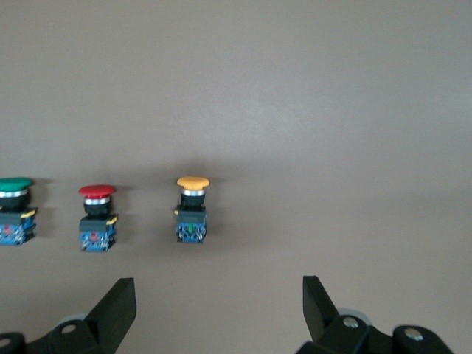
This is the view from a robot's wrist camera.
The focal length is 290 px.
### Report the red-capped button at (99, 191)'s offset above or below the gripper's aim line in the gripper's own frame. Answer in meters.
up by 0.023

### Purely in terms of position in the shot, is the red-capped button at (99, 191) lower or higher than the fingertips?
Higher.

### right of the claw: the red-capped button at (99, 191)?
No.

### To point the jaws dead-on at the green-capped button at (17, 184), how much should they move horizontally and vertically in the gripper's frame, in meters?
left by 0.250 and up by 0.032

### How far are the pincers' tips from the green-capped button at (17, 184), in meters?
0.310

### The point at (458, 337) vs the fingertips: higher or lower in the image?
Lower.

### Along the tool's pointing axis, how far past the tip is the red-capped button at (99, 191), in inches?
7.2

